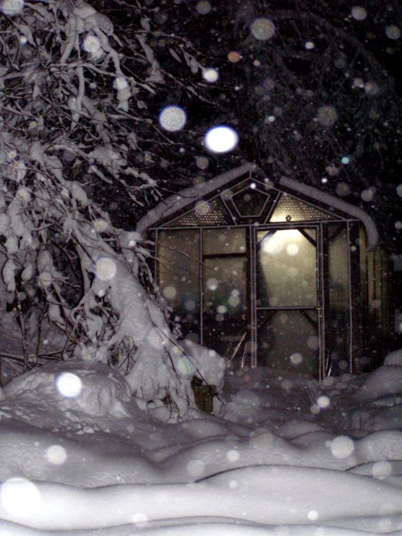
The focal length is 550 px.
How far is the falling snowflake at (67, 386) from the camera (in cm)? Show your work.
Endpoints: (56, 385), (82, 385)
Real span ≈ 17.8 cm
Span in the image = 82 - 56 = 26 px
Depth = focal length × real span / span in the image = 550 × 17.8 / 26 = 376.5 cm
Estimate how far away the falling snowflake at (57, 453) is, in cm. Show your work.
Endpoints: (45, 455), (67, 455)
Real span ≈ 11.0 cm
Span in the image = 67 - 45 = 22 px
Depth = focal length × real span / span in the image = 550 × 11.0 / 22 = 275.0 cm
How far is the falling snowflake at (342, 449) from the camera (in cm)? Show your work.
Endpoints: (330, 447), (354, 447)
Real span ≈ 15.1 cm
Span in the image = 354 - 330 = 24 px
Depth = focal length × real span / span in the image = 550 × 15.1 / 24 = 346.0 cm
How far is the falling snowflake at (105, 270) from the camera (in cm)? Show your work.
Endpoints: (105, 256), (105, 281)
Real span ≈ 19.8 cm
Span in the image = 281 - 256 = 25 px
Depth = focal length × real span / span in the image = 550 × 19.8 / 25 = 435.6 cm
